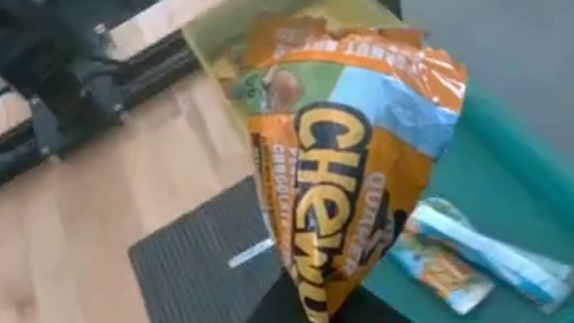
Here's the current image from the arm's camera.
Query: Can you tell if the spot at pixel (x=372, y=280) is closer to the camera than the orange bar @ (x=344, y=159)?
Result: No
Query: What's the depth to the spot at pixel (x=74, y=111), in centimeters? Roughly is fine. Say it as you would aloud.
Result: Sixty-five centimetres
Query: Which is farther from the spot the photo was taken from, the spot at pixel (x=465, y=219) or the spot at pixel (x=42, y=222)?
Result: The spot at pixel (x=42, y=222)
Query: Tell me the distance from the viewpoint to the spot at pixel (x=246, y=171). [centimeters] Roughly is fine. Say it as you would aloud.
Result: Fifty-seven centimetres
